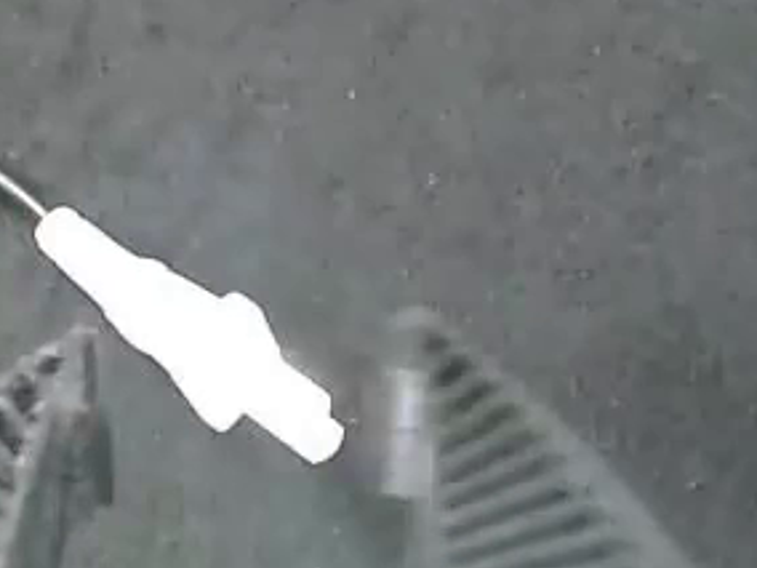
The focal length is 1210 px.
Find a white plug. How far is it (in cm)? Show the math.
Position in the image: (211, 340)
Edges: (104, 232), (323, 458)
Size in the image = √((323 - 104)² + (458 - 232)²) = 315 px
Physical size ≈ 4.8 cm
Distance = focal length × physical size / size in the image = 1210 × 4.8 / 315 = 18.4 cm
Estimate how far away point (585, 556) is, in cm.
9.5
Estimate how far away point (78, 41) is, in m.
0.200
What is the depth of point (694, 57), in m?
0.190
